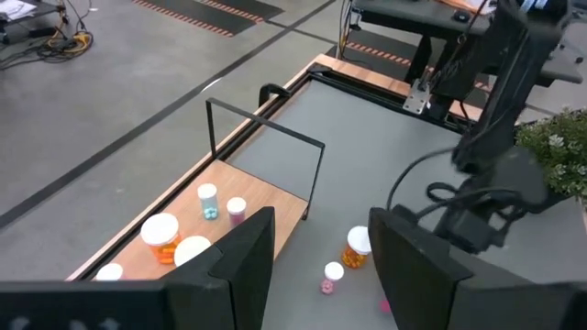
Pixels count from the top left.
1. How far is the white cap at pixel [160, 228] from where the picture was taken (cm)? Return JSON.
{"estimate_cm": 36.6}
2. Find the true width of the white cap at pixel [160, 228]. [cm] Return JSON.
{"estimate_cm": 4.4}
